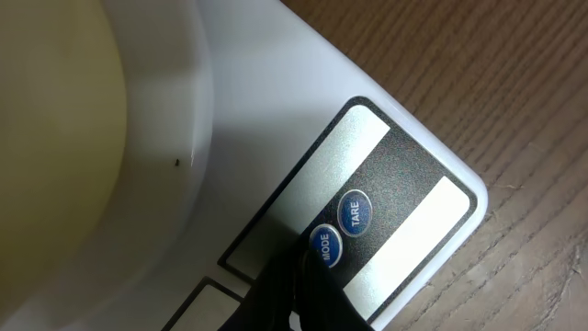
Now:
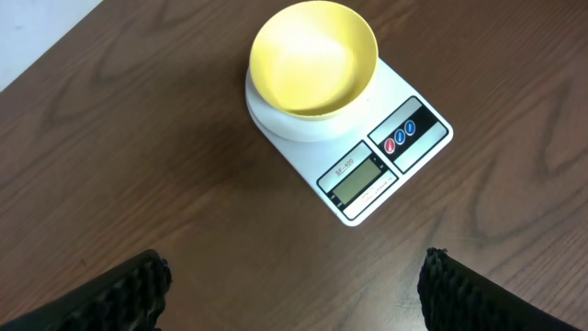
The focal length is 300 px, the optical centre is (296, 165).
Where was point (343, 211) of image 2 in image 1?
out of view
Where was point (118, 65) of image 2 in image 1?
out of view
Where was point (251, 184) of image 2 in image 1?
out of view
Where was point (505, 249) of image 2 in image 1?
out of view
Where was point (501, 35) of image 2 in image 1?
out of view
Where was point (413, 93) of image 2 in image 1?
[360, 87]
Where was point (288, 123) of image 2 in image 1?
out of view
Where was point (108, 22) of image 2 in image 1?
out of view
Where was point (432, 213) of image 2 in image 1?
out of view
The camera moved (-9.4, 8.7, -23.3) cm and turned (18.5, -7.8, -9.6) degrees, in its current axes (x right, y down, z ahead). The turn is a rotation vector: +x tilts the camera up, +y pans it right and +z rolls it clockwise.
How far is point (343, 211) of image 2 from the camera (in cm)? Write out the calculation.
Same point in image 1: out of view, so can't triangulate
Depth by eye ≈ 30.8 cm
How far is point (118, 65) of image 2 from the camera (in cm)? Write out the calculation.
Same point in image 1: out of view, so can't triangulate
Depth by eye ≈ 40.9 cm
